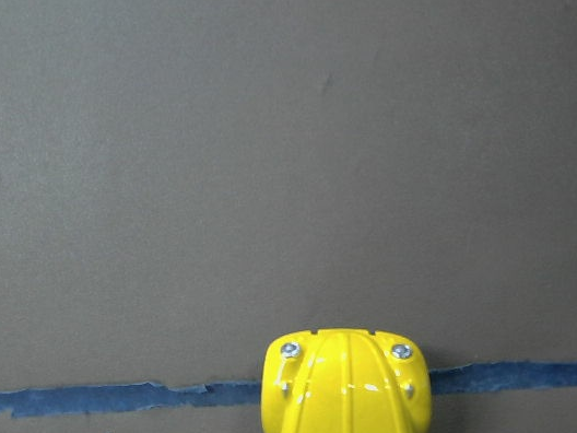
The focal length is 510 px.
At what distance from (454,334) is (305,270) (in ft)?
0.183

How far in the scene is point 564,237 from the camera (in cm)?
17.4

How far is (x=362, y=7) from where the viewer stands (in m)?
0.191

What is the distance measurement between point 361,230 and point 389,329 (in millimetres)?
36

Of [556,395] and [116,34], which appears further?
[116,34]

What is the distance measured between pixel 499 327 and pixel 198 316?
0.105m

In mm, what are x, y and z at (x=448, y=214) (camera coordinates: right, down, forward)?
(57, -1, 178)

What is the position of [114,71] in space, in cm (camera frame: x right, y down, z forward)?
(-6.5, -5.4, 19.5)

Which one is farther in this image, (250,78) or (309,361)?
(250,78)

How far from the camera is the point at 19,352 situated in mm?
182

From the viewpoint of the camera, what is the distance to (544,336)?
0.169 m

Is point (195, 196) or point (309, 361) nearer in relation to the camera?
point (309, 361)

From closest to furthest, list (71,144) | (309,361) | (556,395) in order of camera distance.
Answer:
(309,361) < (556,395) < (71,144)

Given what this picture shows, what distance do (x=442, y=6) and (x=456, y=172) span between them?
0.207 ft

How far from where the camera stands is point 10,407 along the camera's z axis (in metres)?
0.180

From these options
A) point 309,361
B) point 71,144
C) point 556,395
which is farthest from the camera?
point 71,144

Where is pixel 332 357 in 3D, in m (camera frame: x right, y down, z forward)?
(0.012, 0.037, 0.134)

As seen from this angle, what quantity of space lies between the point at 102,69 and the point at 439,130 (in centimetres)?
12.8

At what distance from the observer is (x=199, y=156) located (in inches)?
7.39

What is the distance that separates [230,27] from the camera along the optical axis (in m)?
0.194

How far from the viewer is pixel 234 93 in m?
0.190

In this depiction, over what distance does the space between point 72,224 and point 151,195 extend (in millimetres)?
30

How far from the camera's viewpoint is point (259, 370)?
17.5 cm
